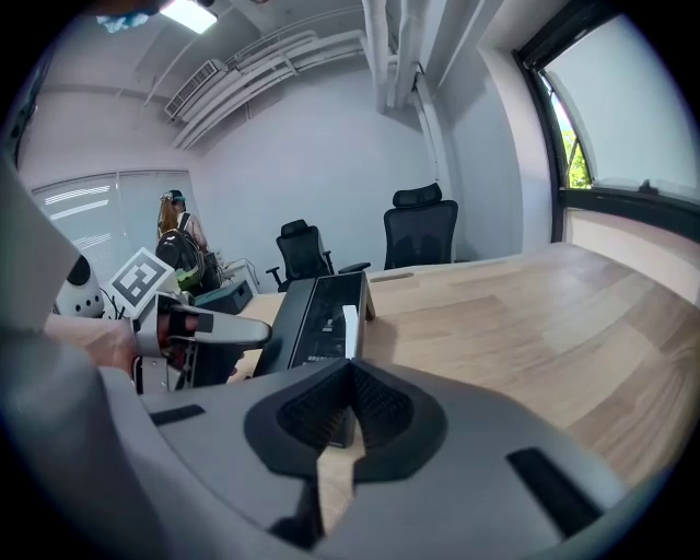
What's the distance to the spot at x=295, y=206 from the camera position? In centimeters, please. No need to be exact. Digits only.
177

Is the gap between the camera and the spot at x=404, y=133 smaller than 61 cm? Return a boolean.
false

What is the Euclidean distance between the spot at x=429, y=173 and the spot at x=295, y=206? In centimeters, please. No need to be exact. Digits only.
149

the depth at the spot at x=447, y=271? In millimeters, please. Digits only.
370

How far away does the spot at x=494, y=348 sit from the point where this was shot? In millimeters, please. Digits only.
152

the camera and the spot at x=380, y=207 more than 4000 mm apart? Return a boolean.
false

